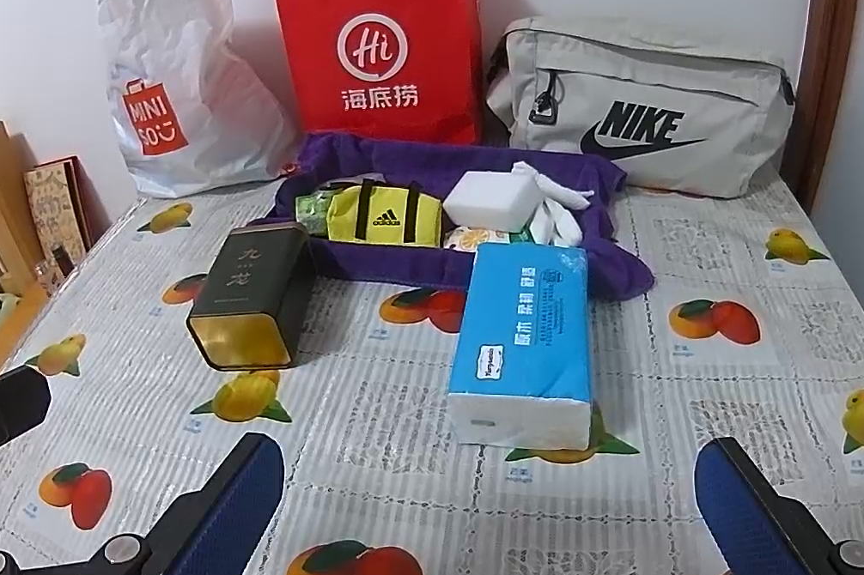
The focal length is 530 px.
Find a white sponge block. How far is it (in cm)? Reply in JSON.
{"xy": [486, 199], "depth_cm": 48.1}
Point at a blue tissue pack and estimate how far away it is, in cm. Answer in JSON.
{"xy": [520, 369], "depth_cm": 31.9}
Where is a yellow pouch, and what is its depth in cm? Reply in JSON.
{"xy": [362, 214], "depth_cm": 49.1}
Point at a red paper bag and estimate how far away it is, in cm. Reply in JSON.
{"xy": [381, 24], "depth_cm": 54.0}
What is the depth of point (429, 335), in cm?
42.7
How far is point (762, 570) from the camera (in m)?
0.08
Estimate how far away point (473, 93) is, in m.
0.61
